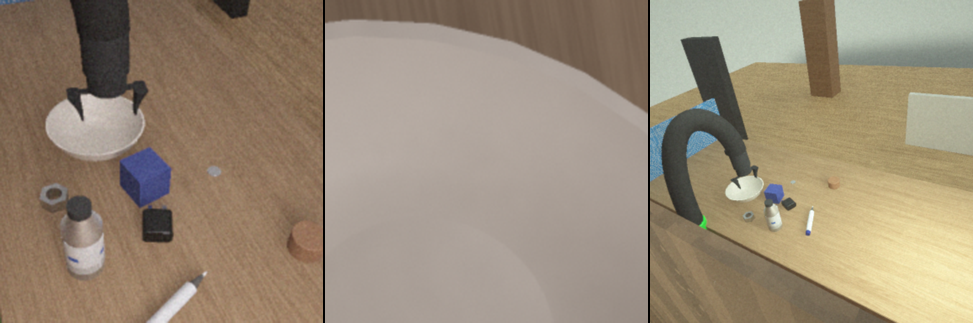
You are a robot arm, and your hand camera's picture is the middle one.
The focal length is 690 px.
**Question:** What distance is the bowl located at (434, 251) from the camera at? Tell me briefly.
**Answer:** About 18.0 centimeters.

**Question:** Checking: how far is the spot at pixel (579, 109) from my camera right now? Tell me briefly.
**Answer:** 13.5 centimeters.

**Question:** From the camera, how far is the spot at pixel (592, 299)? Tell me briefly.
**Answer:** It's roughly 17.6 centimeters from the lens.

**Question:** Depth reading at the spot at pixel (506, 243)? Tell me briefly.
**Answer:** Approximately 17.8 centimeters.

**Question:** What is the distance between the bowl located at (434, 251) and the spot at pixel (579, 109), measured point to point? Tell me briefly.
**Answer:** Best guess: 6.3 centimeters.

**Question:** Find the depth of the spot at pixel (335, 180). Tell me briefly.
**Answer:** That's 17.4 centimeters.

**Question:** How far off is the spot at pixel (586, 320) from whoever took this picture? Tell me briefly.
**Answer:** Looks like 17.8 centimeters.

**Question:** How far does the camera sit from the spot at pixel (526, 158)? Tell me briefly.
**Answer:** I'd say 16.2 centimeters.

